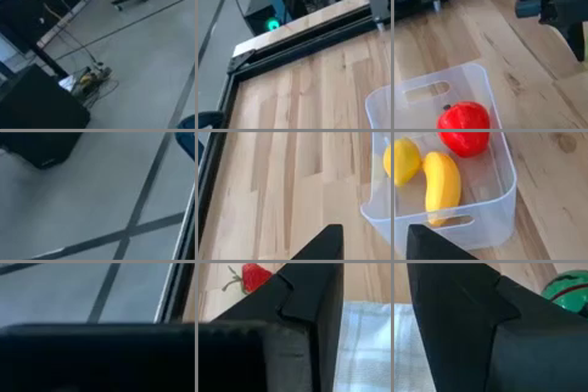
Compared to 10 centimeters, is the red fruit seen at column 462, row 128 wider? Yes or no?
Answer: No
